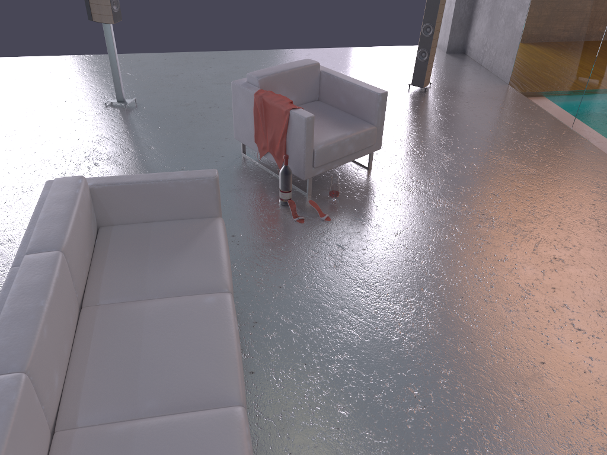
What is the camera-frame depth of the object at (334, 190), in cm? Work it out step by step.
Opposite edges: (333, 174), (334, 202)
True size across the line of sight ≈ 23.3 cm
Size in the image = √((334 − 333)² + (202 − 174)²) = 28 px
Focal length ≈ 530 px
Depth = focal length × true size / size in the image = 530 × 23.3 / 28 = 441.0 cm
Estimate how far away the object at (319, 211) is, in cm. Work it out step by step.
Opposite edges: (309, 199), (329, 221)
True size across the line of sight ≈ 23.6 cm
Size in the image = √((329 − 309)² + (221 − 199)²) = 30 px
Depth = focal length × true size / size in the image = 530 × 23.6 / 30 = 416.9 cm
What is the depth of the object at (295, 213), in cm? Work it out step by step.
Opposite edges: (288, 199), (301, 223)
True size across the line of sight ≈ 21.4 cm
Size in the image = √((301 − 288)² + (223 − 199)²) = 27 px
Depth = focal length × true size / size in the image = 530 × 21.4 / 27 = 420.1 cm
